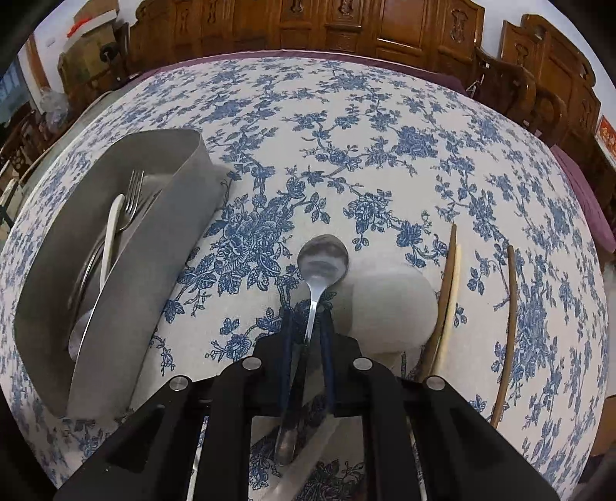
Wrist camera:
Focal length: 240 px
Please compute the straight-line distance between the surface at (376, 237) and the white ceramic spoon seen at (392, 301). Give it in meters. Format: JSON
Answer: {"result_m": 0.049}
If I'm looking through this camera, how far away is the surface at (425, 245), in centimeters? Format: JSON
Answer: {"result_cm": 15.1}
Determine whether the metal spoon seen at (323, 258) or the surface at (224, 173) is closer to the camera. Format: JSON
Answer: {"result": "metal spoon seen at (323, 258)"}
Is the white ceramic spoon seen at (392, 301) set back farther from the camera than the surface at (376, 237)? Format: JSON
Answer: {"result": false}
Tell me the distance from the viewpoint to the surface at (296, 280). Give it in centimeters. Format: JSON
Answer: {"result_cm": 14.1}
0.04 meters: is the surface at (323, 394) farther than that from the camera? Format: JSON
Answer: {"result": true}
